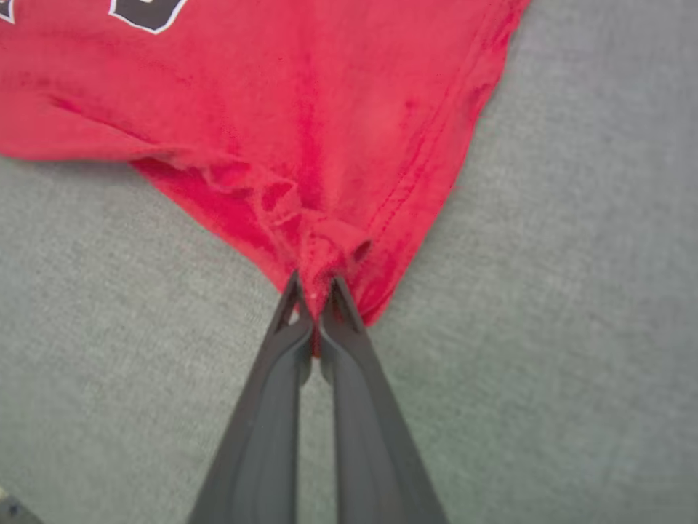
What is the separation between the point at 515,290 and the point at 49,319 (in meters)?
0.179

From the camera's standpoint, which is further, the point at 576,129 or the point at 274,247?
the point at 576,129

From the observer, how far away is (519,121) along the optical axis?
14.7 centimetres

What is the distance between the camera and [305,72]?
14.8cm

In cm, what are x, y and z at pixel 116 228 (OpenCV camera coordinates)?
(-9.5, -1.4, 13.6)

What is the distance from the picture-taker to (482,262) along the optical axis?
132 mm

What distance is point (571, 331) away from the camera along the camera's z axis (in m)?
0.128

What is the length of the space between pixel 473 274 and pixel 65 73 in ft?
0.649

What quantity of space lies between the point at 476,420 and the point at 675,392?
0.066 m

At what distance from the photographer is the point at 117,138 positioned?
0.135 metres

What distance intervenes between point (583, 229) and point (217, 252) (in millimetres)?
135

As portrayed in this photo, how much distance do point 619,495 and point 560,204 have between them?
0.098 metres

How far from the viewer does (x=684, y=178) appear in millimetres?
143

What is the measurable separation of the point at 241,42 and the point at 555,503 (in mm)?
209

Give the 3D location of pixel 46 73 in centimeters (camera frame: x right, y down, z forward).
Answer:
(-14.1, -8.9, 14.8)

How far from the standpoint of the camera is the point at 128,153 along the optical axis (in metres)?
0.133

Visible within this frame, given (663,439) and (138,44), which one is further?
(138,44)

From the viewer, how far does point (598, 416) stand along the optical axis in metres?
0.122

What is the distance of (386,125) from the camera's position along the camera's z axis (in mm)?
143

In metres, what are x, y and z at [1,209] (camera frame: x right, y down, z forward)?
(-0.156, -0.024, 0.140)
